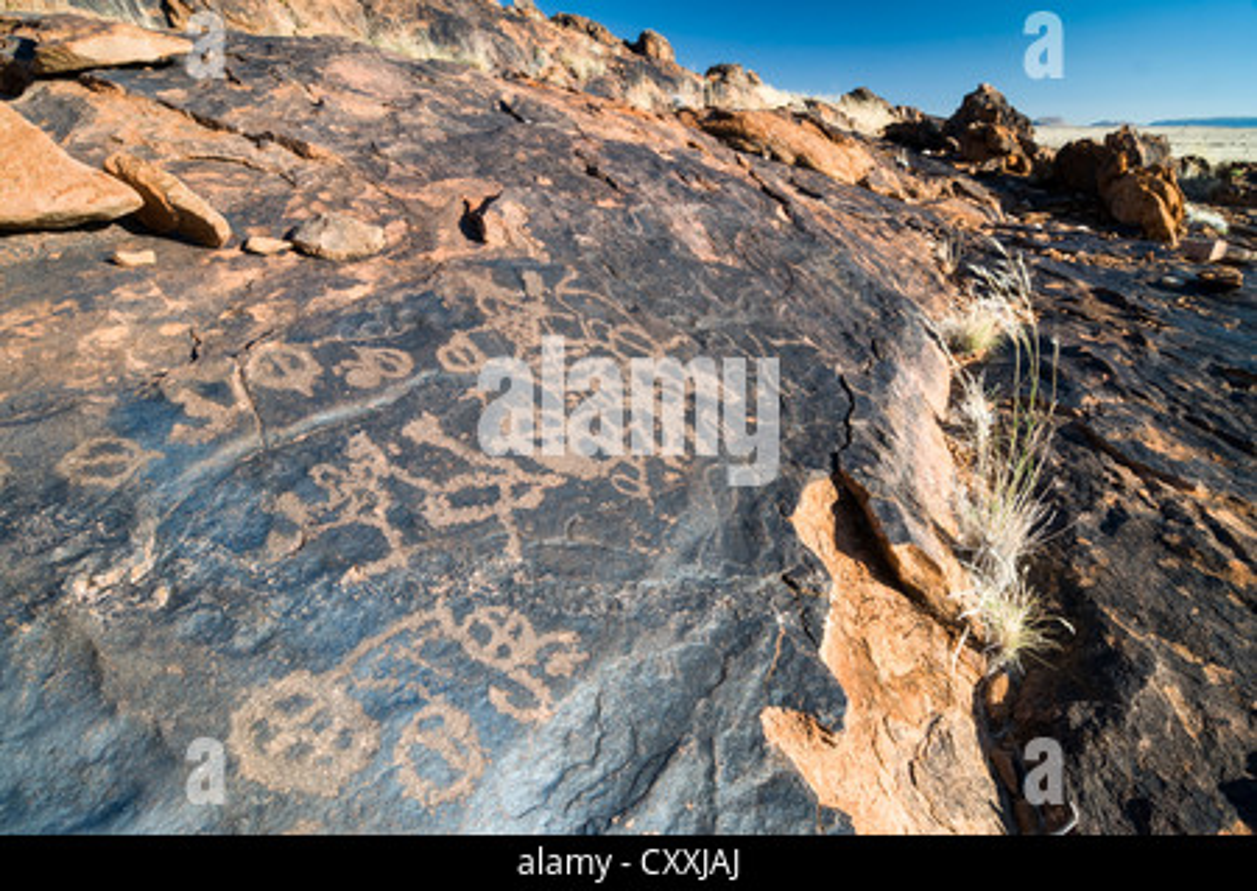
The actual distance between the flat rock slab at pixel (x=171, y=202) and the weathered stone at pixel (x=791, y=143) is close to 3.482 m.
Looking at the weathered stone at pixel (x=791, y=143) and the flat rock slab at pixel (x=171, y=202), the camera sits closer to the flat rock slab.
